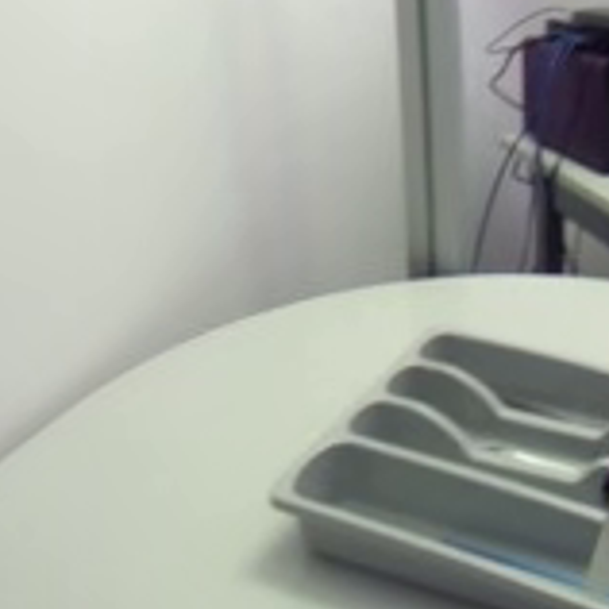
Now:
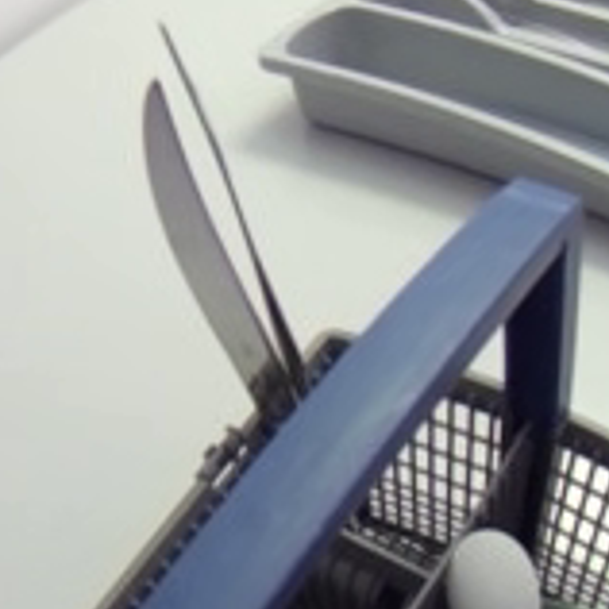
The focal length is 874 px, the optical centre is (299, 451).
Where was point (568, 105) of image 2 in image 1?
[535, 529]
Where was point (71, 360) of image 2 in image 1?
out of view
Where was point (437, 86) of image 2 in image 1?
[420, 513]
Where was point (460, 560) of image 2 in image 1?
out of view
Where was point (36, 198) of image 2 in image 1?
out of view
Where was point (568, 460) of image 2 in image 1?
out of view
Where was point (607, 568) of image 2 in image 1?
out of view
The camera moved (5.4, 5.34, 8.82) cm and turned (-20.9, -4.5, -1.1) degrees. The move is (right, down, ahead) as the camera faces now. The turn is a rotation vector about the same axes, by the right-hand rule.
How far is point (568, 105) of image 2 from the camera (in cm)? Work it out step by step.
Same point in image 1: (535, 529)
Lens distortion: too large to triangulate
Estimated depth: about 48.9 cm
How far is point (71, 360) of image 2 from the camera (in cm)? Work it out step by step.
Same point in image 1: out of view, so can't triangulate
Estimated depth: about 45.7 cm
